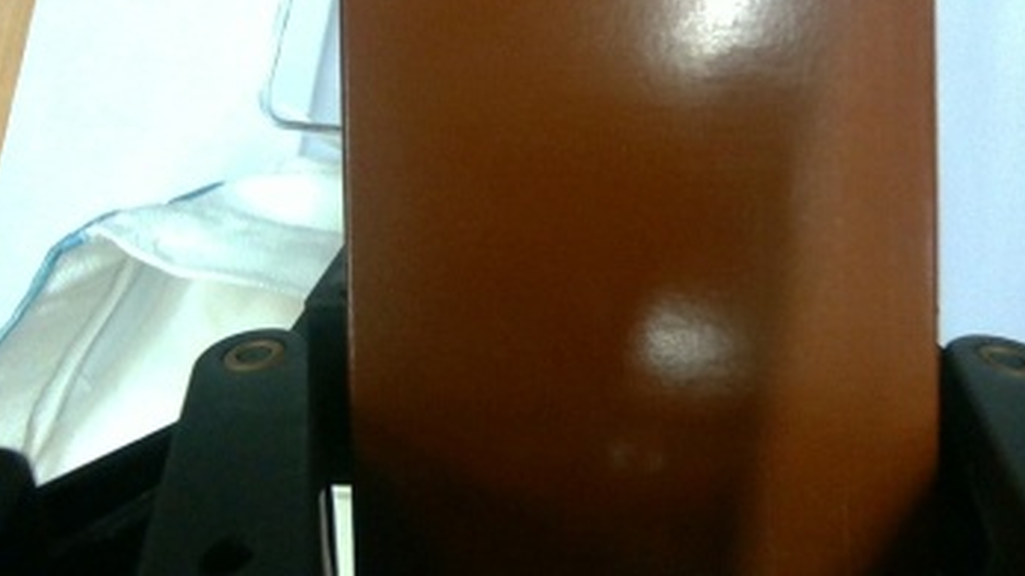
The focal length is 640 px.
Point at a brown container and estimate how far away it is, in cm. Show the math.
Position in the image: (636, 208)
Endpoints: (350, 221), (934, 221)
Span in pixels = 934 - 350 = 584 px
Physical span ≈ 6.4 cm
Distance = focal length * physical span / span in pixels = 640 * 6.4 / 584 = 7.0 cm
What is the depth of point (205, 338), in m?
0.233
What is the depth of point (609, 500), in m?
0.072
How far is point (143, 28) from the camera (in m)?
0.300
